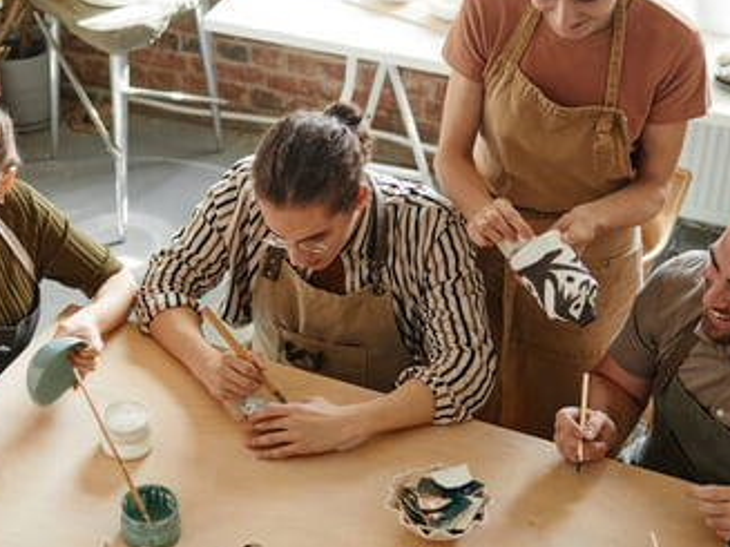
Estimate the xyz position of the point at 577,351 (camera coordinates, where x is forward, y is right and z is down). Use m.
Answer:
(2.97, 0.44, 0.16)

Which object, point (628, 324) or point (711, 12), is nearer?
point (628, 324)

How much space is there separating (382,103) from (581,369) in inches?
88.5

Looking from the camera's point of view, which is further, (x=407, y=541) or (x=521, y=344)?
(x=521, y=344)

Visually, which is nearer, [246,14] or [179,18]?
[246,14]

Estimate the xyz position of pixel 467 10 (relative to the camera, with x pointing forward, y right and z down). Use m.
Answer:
(2.89, 0.21, -0.54)

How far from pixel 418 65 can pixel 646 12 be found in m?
1.21

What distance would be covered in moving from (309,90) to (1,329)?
2.63 metres

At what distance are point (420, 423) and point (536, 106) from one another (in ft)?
2.55

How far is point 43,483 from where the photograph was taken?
2274 millimetres

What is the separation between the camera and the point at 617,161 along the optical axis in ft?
9.45

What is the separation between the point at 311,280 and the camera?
8.59ft

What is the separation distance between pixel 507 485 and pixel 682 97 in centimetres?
93

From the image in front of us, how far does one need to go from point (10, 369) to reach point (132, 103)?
293 centimetres

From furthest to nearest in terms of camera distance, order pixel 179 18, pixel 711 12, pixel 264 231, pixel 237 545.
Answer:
pixel 179 18 > pixel 711 12 > pixel 264 231 > pixel 237 545

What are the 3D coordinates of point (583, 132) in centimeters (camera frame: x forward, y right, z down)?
(286, 43, -28)

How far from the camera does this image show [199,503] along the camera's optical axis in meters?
2.25

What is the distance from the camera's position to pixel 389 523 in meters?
2.23

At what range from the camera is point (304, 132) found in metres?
2.31

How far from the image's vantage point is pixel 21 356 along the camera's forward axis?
260 cm

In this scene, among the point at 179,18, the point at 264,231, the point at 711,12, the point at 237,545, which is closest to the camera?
the point at 237,545

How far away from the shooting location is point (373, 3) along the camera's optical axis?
4.15m

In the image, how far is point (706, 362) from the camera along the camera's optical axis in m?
2.45
